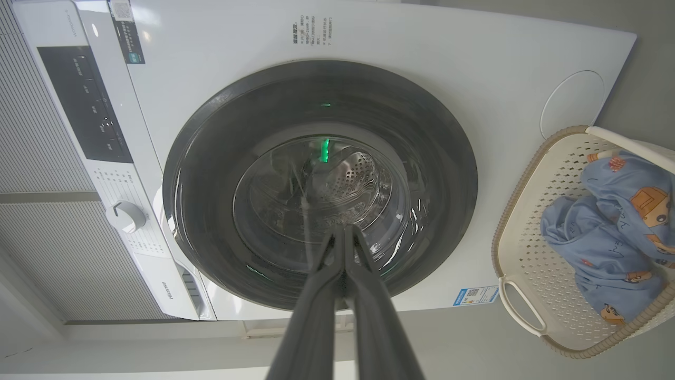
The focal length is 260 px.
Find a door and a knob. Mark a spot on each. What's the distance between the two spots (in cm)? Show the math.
Door: at (211, 158), depth ≈ 33.6 cm
Knob: at (125, 216), depth ≈ 40.3 cm
Offset across the image ≈ 18.7 cm
Depth offset = 40.3 − 33.6 = 6.7 cm
Total distance = √(offset across the image² + depth offset²) = √(18.7² + 6.7²) = 19.9 cm
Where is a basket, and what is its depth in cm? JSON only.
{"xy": [532, 222], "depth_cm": 46.2}
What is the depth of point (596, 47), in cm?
34.0
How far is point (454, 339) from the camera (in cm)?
87.9
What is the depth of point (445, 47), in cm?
32.6
